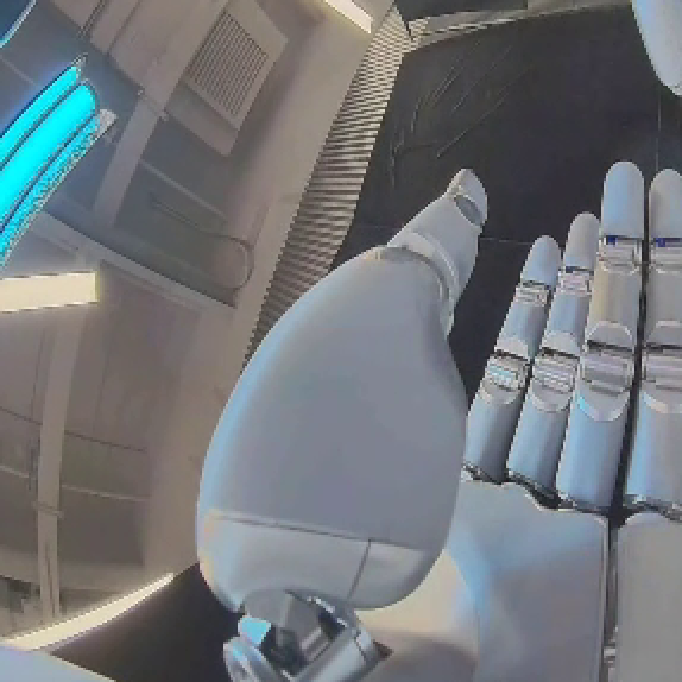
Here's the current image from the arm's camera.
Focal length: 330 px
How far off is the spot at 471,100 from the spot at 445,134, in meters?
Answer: 0.138 meters
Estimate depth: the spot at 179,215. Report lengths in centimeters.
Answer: 177.8 centimeters
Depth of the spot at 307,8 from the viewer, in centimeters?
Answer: 182.2 centimeters
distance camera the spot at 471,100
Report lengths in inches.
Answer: 36.6 inches
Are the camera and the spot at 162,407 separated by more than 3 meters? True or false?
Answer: false
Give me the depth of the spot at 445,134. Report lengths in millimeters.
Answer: 997 millimeters
